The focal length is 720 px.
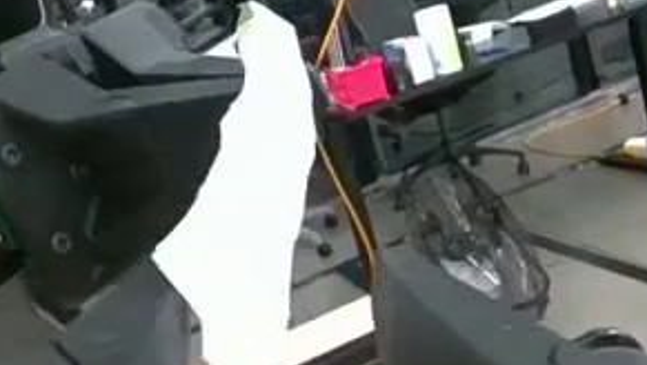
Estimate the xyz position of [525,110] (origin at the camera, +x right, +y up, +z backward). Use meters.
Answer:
(1.101, 0.407, -4.161)

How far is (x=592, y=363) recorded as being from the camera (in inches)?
2.90

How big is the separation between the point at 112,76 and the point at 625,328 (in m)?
2.273

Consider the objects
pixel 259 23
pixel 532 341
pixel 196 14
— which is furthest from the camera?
pixel 196 14

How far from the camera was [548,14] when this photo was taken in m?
2.653

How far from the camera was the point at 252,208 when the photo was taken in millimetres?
112

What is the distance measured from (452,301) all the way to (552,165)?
12.192 ft

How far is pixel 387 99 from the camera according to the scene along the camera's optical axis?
230.5cm

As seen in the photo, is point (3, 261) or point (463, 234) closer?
point (3, 261)

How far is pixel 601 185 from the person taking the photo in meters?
3.279

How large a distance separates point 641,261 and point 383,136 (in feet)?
5.163

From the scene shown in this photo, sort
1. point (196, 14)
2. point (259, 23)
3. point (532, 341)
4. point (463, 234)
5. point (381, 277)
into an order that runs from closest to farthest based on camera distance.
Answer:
point (532, 341), point (381, 277), point (259, 23), point (196, 14), point (463, 234)

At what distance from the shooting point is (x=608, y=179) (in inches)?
131.71

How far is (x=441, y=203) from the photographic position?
2319 millimetres

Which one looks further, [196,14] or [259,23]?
[196,14]

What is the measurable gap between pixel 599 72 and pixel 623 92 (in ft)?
0.839

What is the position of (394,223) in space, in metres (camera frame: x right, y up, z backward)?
(0.288, -0.169, -3.124)

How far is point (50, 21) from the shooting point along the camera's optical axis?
208 millimetres

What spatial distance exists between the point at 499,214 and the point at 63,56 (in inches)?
88.49

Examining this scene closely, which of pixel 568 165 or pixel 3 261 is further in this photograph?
pixel 568 165

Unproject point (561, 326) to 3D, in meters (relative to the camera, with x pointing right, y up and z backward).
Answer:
(0.706, -0.429, -2.309)

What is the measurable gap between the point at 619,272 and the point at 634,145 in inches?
43.75

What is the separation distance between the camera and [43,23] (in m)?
0.207
